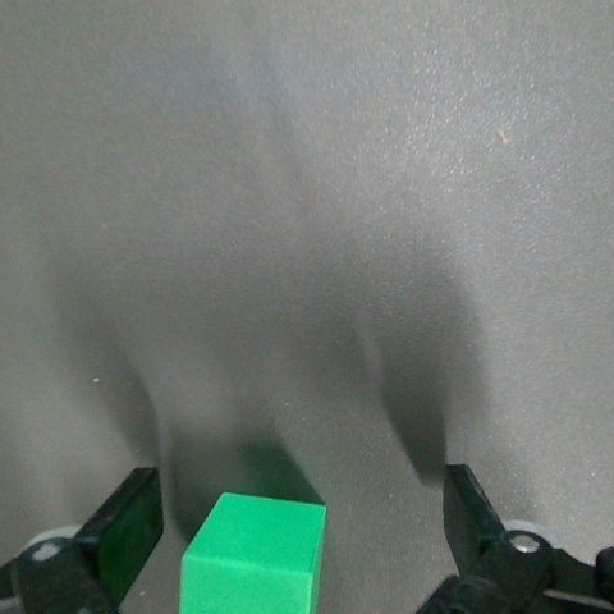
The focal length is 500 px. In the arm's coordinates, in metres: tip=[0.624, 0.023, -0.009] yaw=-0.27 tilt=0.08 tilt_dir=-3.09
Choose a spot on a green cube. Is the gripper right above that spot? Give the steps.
Green cube: pixel (255, 557)
Where the gripper would land: (304, 499)
Offset right in the image ≈ -0.008 m
Offset up in the image ≈ 0.003 m
Image right, in the arm's axes = (cos(yaw), sin(yaw)) = (cos(-0.27), sin(-0.27)) = (0.964, -0.267)
Image up, in the arm's axes = (-sin(yaw), cos(yaw)) = (0.267, 0.964)
Move = offset right * image right + offset up * image up = -0.008 * (0.964, -0.267) + 0.003 * (0.267, 0.964) = (-0.007, 0.005) m
New position = tip + move = (0.624, 0.023) + (-0.007, 0.005) = (0.617, 0.028) m
Length of the move = sqrt((-0.007)^2 + 0.005^2) = 0.009 m
Lined up (within 0.02 m)? 0.009 < 0.02, so yes
